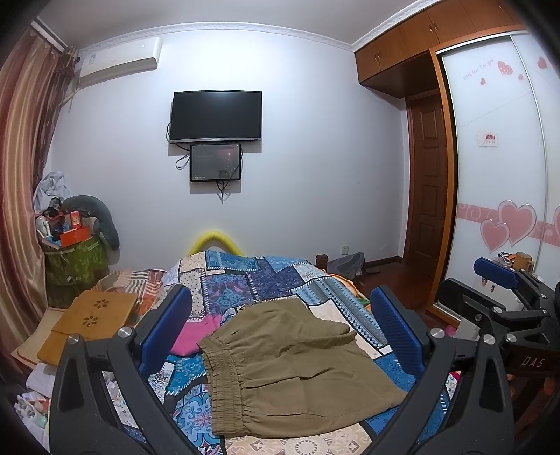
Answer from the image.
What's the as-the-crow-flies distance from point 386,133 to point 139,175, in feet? approx. 8.1 feet
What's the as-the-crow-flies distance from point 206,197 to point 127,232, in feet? approx. 2.5 feet
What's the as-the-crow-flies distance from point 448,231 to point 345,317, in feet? approx. 3.5 feet
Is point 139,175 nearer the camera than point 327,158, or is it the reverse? point 139,175
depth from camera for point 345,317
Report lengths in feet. approx. 2.0 feet
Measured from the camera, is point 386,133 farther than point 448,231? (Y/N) Y
